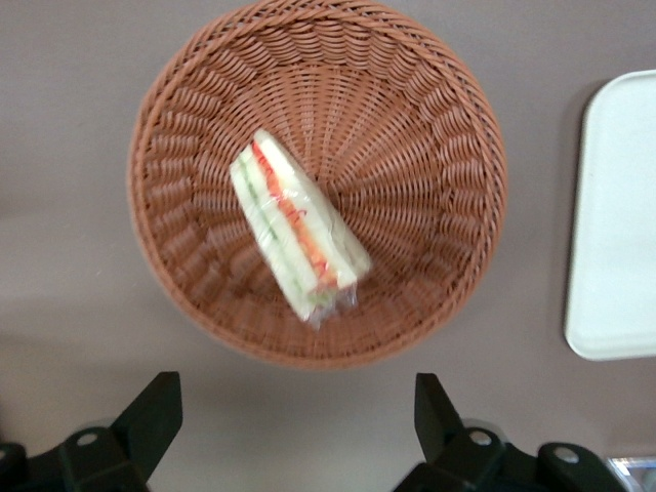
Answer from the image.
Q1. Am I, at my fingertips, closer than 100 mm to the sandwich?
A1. No.

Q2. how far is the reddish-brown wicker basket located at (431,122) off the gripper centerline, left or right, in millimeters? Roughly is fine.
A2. right 95

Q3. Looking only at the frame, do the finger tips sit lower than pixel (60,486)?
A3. No.

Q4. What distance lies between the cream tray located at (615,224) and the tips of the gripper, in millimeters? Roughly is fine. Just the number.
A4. 347

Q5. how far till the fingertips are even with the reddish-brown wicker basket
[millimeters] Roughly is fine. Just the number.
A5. 185

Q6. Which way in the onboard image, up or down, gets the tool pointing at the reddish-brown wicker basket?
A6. up

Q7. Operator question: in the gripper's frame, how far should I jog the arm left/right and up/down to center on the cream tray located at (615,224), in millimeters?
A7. right 275, up 43

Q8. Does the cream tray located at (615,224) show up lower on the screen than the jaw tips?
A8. No.

